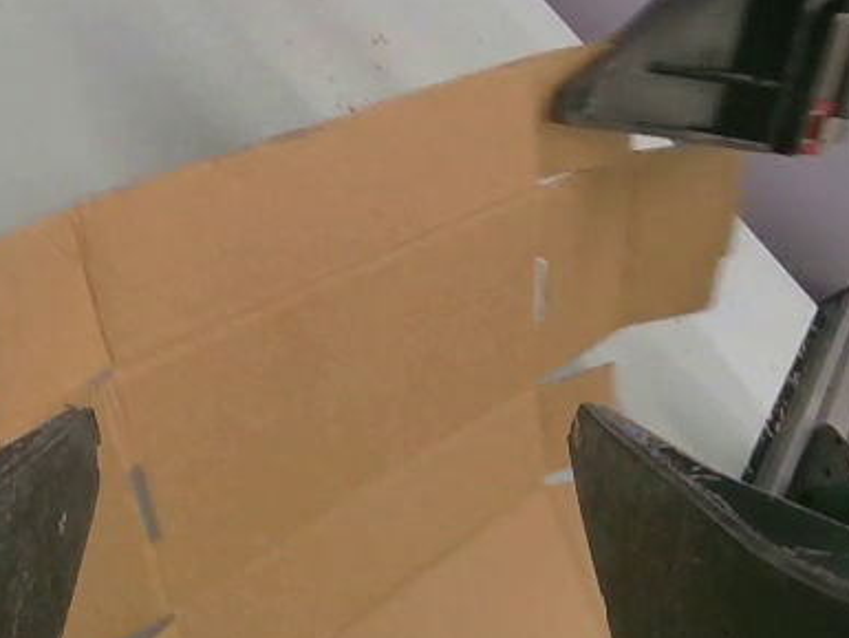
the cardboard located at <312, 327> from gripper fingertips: 5.0 in
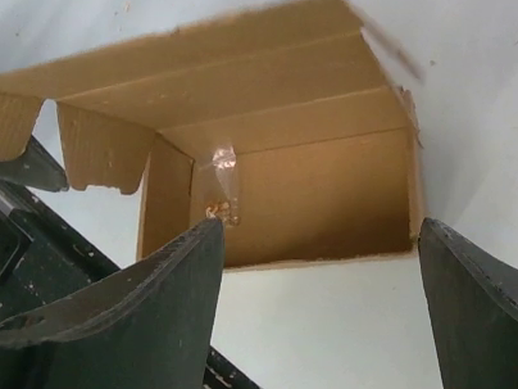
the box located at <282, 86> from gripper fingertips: 5.2 in
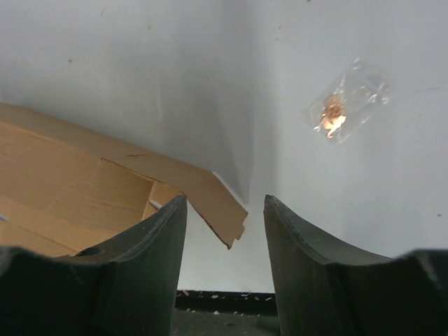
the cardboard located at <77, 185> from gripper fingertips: 4.3 in
